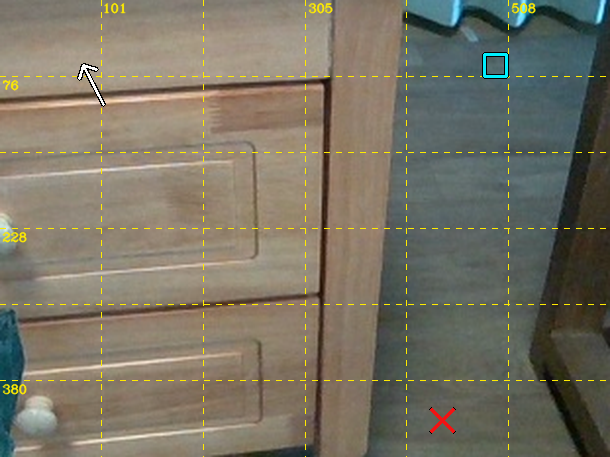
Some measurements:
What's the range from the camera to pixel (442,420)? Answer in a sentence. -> I'd estimate 74.2 cm.
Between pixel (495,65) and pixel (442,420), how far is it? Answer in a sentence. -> It's about 78.9 cm.
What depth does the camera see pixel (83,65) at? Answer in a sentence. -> That's 38.4 cm.
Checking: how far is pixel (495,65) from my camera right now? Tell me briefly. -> Roughly 135.0 cm.
